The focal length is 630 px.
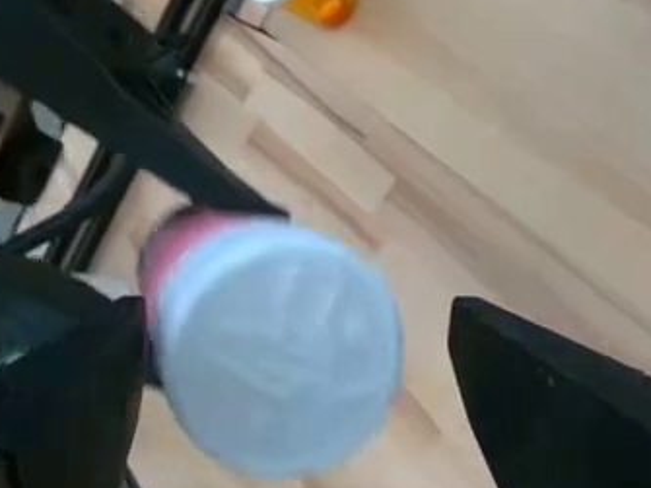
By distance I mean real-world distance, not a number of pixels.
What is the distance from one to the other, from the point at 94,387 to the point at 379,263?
0.494 meters

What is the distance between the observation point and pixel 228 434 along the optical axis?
0.313ft

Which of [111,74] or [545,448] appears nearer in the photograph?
[545,448]

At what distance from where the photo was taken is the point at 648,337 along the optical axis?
446 mm

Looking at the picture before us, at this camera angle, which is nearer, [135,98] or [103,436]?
[103,436]

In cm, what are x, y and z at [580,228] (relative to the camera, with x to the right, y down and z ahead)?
(12.5, -0.8, 33.1)

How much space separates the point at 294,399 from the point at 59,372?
3.7cm

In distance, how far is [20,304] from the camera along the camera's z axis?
132mm

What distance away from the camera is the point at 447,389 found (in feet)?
1.712

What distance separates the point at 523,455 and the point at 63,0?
12.5 cm

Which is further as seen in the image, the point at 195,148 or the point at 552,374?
the point at 195,148

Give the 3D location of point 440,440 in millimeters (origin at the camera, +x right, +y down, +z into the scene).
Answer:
(88, 155, 524)

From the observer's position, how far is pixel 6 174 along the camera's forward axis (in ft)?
0.535

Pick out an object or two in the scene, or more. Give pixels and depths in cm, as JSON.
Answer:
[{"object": "cap", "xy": [274, 343], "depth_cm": 9.4}]

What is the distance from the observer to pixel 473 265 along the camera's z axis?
0.517m

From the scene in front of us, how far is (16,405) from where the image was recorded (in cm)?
6.4

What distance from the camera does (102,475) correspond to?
8.1cm

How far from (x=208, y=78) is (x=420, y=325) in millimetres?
372
